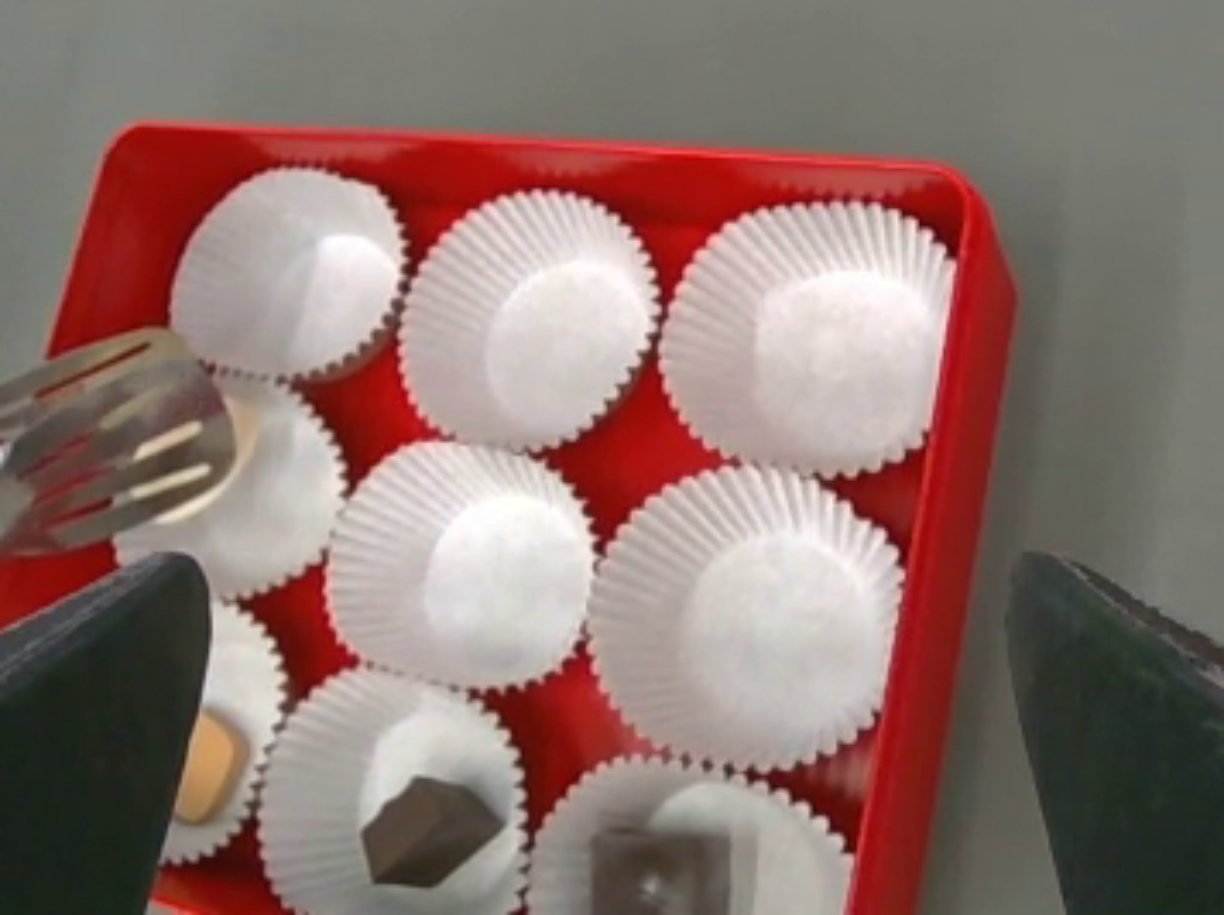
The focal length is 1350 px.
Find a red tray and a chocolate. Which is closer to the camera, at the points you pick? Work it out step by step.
Red tray: pixel (169, 173), depth ≈ 39.3 cm
Chocolate: pixel (426, 831), depth ≈ 33.3 cm
Depths: 33.3 < 39.3
Closer: chocolate
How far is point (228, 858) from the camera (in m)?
0.359
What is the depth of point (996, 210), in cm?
34.6
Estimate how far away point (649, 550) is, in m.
0.334
